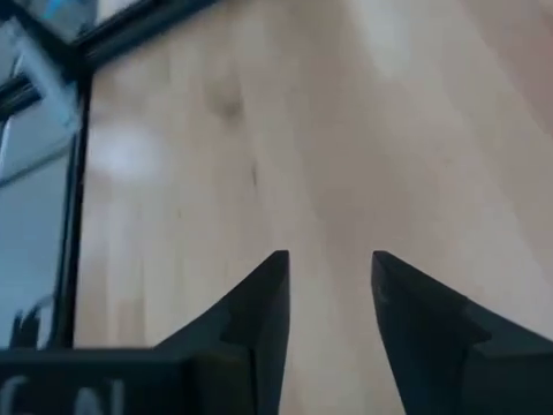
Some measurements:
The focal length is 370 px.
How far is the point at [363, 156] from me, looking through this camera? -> 32.4 cm.
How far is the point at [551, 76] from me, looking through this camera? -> 27.9 cm.
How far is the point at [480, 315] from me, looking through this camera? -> 6.5 cm.
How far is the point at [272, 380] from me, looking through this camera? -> 8.0 cm.
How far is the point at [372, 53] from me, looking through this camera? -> 36.1 cm.
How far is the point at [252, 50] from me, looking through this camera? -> 43.9 cm.
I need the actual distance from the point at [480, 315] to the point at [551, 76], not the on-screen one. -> 30.6 cm.
